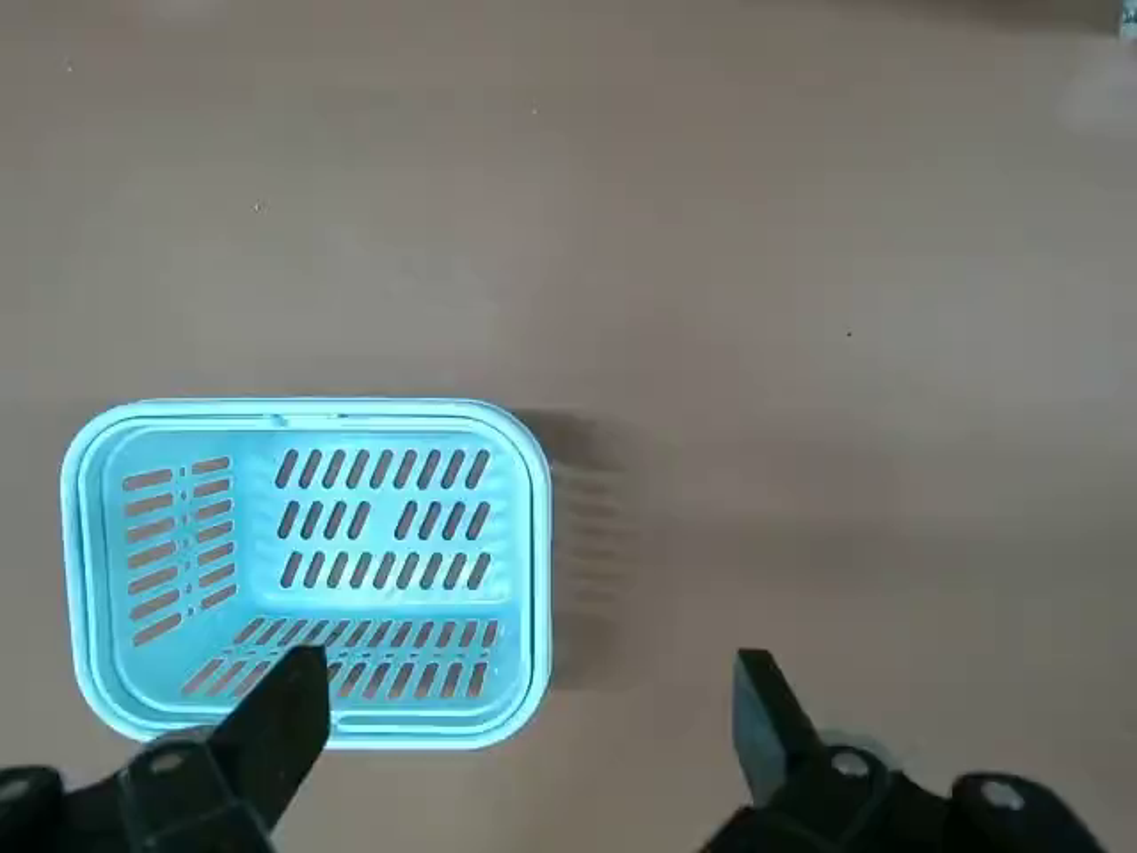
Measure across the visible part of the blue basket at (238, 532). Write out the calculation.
Physical size ≈ 32.4 cm
Opposite edges: (66, 573), (548, 573)
Size in pixels = 548 − 66 = 482 px
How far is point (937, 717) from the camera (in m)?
0.639
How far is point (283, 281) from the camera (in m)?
0.614
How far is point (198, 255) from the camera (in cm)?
61.3
